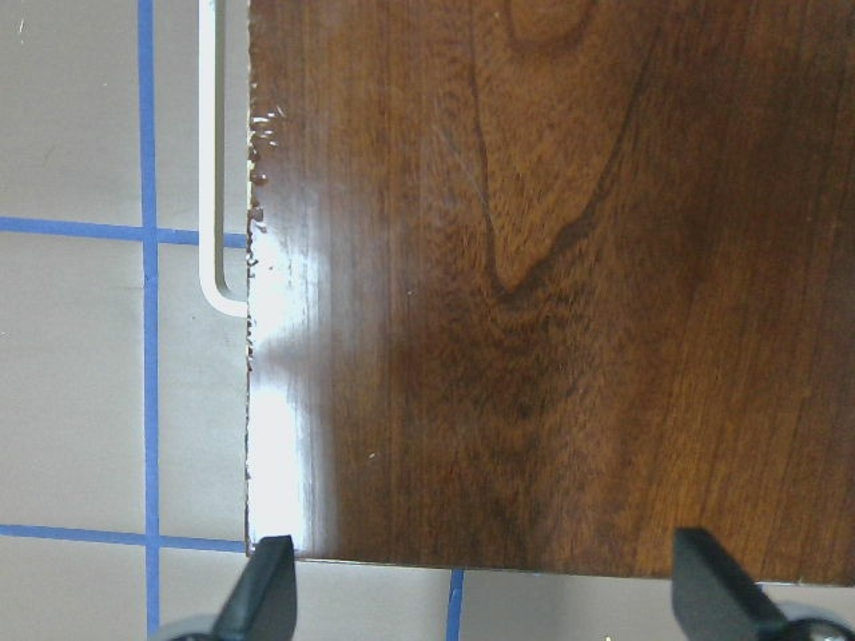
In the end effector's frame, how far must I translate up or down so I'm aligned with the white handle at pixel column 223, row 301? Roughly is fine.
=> up by 5 centimeters
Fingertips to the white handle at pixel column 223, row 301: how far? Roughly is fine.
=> 19 centimeters
